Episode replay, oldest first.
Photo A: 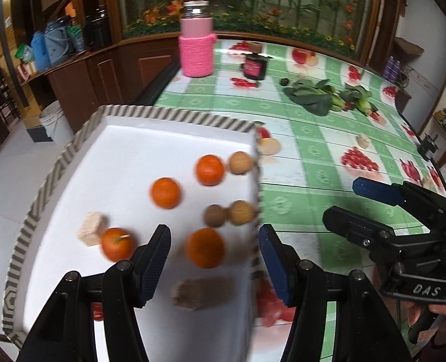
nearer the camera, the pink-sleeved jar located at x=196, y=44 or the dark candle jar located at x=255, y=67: the pink-sleeved jar
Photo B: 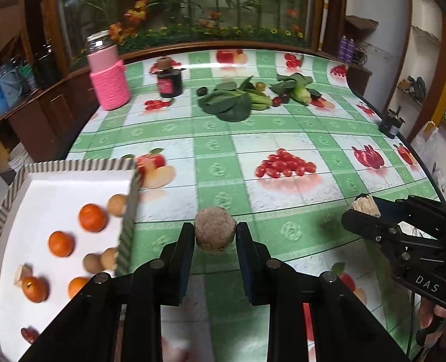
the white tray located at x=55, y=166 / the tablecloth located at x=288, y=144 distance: 36 centimeters
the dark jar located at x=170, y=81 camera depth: 36 centimeters
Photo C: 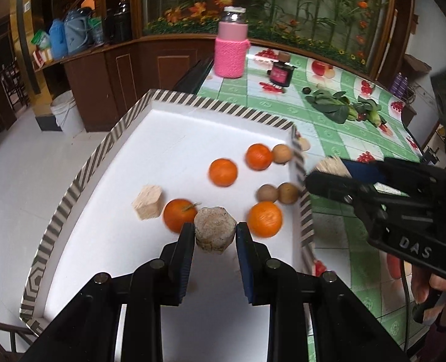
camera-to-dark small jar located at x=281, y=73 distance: 41 centimeters
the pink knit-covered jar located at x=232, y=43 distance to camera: 35 centimeters
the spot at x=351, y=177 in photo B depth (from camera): 25 centimeters
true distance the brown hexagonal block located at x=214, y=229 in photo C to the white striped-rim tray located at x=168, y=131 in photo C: 18 centimeters
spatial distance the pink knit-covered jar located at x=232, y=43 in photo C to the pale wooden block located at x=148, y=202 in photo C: 39 centimeters
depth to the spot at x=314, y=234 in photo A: 18 centimeters
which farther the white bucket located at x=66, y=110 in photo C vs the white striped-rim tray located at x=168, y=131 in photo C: the white bucket
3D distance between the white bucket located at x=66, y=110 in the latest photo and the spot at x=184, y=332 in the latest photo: 182 centimeters
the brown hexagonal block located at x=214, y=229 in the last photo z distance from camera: 11 centimeters
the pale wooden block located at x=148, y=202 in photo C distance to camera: 16 centimeters
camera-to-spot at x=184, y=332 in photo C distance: 12 centimeters
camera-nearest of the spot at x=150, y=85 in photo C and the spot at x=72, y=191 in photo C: the spot at x=72, y=191 in photo C
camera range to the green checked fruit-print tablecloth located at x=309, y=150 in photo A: 26 centimeters
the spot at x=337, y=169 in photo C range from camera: 13 centimeters
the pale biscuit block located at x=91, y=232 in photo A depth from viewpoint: 14 centimeters
